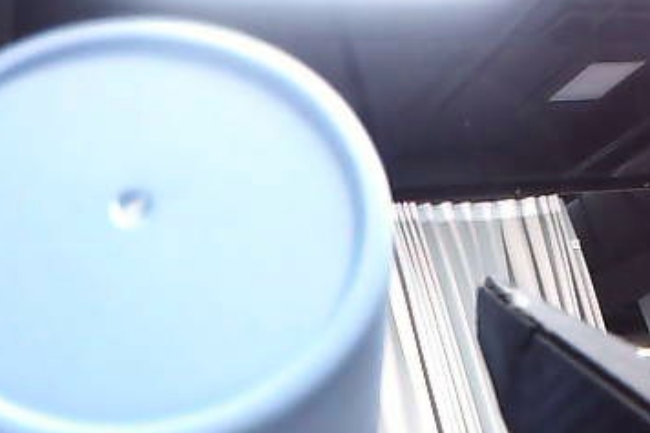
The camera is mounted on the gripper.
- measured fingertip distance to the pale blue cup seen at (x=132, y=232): 49 millimetres
